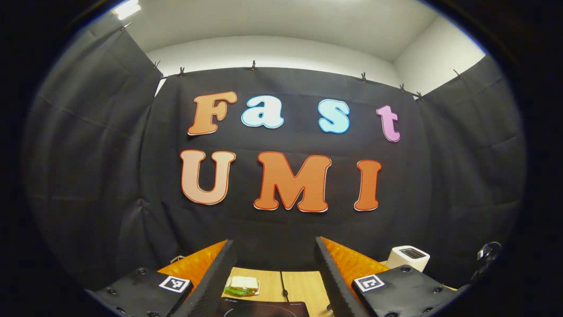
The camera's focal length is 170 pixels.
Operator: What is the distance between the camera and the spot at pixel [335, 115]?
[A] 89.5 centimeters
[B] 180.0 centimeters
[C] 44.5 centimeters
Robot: [A]
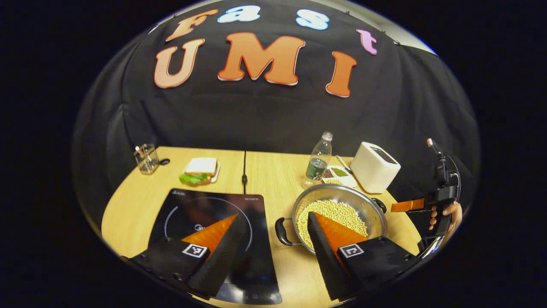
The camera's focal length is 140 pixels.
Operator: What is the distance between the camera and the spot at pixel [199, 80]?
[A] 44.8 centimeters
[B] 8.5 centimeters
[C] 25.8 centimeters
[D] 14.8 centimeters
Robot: [A]
